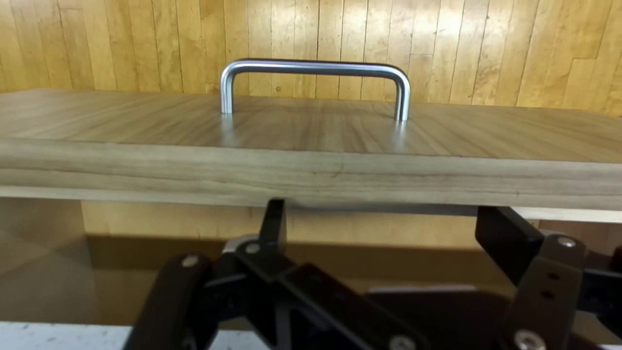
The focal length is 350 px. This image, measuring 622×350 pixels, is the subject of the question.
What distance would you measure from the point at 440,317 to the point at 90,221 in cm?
27.5

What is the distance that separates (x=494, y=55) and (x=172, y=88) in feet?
2.695

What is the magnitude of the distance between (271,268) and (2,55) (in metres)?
1.165

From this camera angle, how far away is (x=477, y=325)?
0.082m

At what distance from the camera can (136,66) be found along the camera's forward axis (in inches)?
35.63

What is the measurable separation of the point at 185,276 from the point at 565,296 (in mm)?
96

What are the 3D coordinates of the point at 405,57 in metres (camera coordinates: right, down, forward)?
(0.228, -0.285, 0.891)

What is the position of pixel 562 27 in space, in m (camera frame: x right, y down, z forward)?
(0.603, -0.347, 0.862)

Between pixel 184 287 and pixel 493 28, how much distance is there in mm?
981

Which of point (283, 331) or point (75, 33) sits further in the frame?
point (75, 33)

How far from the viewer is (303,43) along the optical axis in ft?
2.898

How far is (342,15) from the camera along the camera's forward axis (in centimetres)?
86.2

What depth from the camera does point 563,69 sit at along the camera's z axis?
89.3 cm

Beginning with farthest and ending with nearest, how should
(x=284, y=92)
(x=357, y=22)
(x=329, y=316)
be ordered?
(x=284, y=92) > (x=357, y=22) > (x=329, y=316)

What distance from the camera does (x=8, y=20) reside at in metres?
0.875

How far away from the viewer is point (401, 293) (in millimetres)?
93

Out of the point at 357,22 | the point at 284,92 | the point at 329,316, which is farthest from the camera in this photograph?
the point at 284,92

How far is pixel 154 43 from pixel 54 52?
0.257m

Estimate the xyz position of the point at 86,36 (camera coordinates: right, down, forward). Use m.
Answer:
(-0.568, -0.335, 0.883)

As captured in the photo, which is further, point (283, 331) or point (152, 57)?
point (152, 57)

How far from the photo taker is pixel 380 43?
2.890ft

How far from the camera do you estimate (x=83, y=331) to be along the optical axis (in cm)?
15.0
